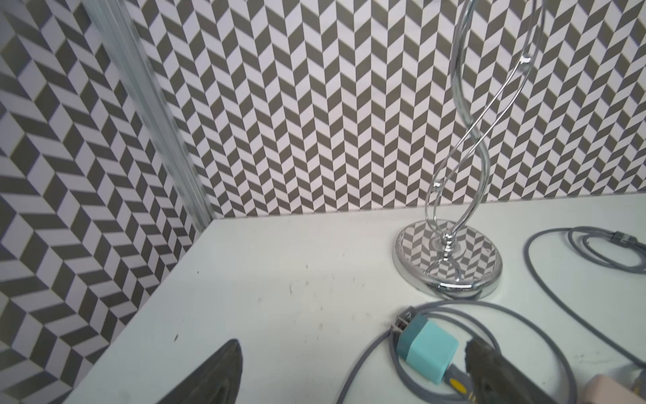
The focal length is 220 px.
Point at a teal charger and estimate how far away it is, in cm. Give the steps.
Position in the image: (427, 351)
Opposite edges: (413, 368), (443, 329)
Size in pixels = √((443 − 413)² + (368 − 329)²) = 49 px
Real size ≈ 4.7 cm
Depth = focal length × real size ÷ size in pixels = 220 × 4.7 ÷ 49 = 21.1 cm
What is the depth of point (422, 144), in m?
0.416
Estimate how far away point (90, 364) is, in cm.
27.2
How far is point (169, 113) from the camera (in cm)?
38.6
